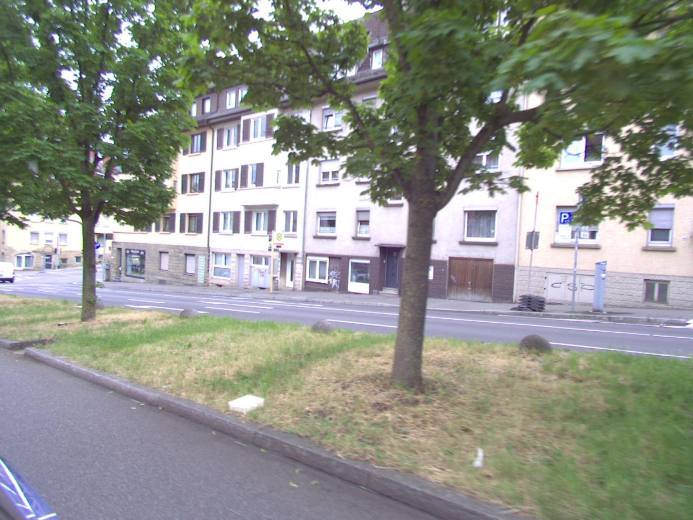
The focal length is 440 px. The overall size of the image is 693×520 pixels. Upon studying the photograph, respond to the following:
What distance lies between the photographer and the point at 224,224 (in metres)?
32.5

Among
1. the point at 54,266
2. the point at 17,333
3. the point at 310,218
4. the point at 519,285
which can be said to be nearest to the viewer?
the point at 17,333

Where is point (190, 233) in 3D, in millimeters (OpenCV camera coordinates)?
(-12183, -2036, 34999)

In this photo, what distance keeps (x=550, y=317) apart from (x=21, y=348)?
14.2 m

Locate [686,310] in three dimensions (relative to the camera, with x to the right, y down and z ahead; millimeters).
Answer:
(11374, 1663, 14425)

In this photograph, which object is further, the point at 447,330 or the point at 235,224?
the point at 235,224

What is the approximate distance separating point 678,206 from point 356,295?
577 inches

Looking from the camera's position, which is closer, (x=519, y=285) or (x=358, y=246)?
(x=519, y=285)

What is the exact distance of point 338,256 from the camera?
972 inches

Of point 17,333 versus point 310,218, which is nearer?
point 17,333

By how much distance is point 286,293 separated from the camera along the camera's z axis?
2589cm

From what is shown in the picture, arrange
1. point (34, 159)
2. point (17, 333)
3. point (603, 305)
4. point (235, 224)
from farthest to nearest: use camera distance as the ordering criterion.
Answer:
point (235, 224), point (603, 305), point (17, 333), point (34, 159)

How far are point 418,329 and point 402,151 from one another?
7.09 m

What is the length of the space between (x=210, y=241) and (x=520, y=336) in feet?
89.4

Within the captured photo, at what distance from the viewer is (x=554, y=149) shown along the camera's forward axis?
620 centimetres

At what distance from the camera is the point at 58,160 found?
353 inches

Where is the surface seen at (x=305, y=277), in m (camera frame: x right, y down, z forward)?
(-2.43, 1.01, 26.50)

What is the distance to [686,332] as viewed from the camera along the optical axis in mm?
10512

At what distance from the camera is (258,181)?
94.0 feet

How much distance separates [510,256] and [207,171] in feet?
77.7

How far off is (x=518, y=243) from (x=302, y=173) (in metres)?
13.7

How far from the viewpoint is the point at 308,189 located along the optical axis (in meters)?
26.4

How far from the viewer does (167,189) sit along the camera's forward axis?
10431mm
